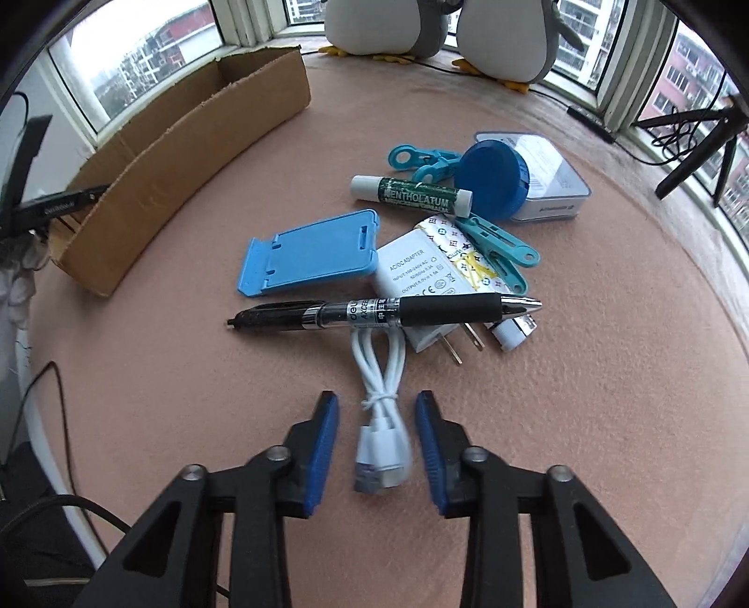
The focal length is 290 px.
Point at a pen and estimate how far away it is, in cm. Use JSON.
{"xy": [412, 311], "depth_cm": 10.7}
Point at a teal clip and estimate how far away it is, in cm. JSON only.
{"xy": [435, 165], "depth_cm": 15.6}
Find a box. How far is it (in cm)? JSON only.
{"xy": [557, 193], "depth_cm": 13.7}
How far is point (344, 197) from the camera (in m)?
0.17
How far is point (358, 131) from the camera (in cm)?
19.5
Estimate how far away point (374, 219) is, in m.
0.13
